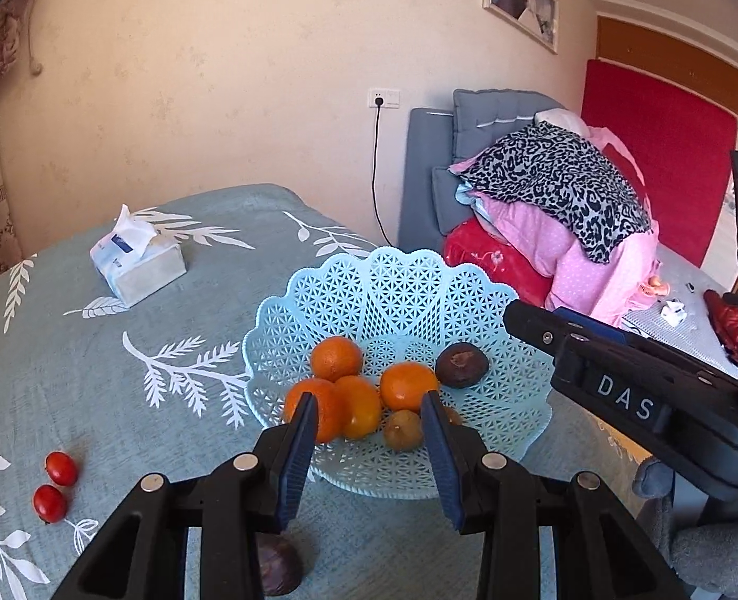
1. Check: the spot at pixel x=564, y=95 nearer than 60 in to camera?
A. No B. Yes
A
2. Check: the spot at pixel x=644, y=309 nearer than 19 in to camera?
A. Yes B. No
B
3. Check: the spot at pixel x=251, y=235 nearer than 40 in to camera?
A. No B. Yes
B
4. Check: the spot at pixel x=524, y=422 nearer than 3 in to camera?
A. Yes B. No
B
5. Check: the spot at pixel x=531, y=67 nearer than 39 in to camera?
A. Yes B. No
B
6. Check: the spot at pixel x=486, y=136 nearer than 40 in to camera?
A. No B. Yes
A
